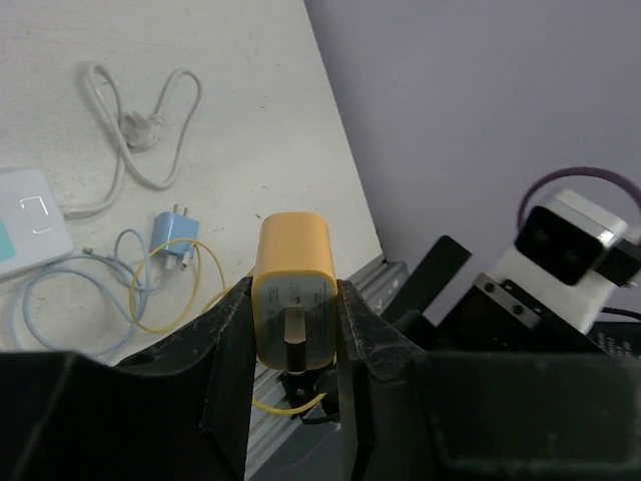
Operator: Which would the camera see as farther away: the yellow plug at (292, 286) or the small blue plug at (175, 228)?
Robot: the small blue plug
